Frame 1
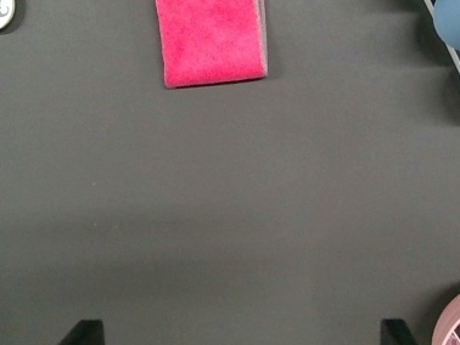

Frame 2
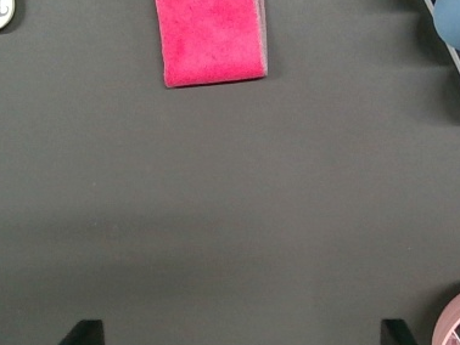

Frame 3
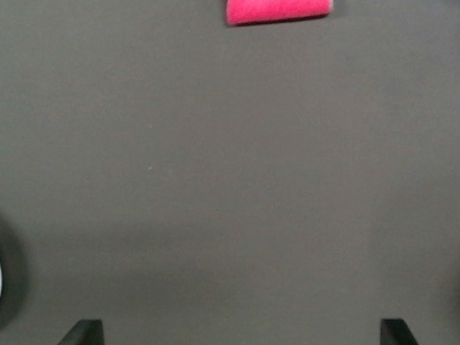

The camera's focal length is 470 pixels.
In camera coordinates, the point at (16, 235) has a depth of 639 millimetres.
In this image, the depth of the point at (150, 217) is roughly 619 millimetres.
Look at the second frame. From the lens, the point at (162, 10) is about 540 millimetres away.
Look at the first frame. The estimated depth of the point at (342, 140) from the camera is 575 millimetres.
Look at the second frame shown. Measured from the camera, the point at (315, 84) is 563 millimetres away.
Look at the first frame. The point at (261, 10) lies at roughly 543 millimetres from the camera.
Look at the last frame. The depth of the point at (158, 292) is 641 millimetres.
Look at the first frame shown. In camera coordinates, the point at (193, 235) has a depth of 614 millimetres.
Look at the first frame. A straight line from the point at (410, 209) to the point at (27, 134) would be 491 millimetres long.
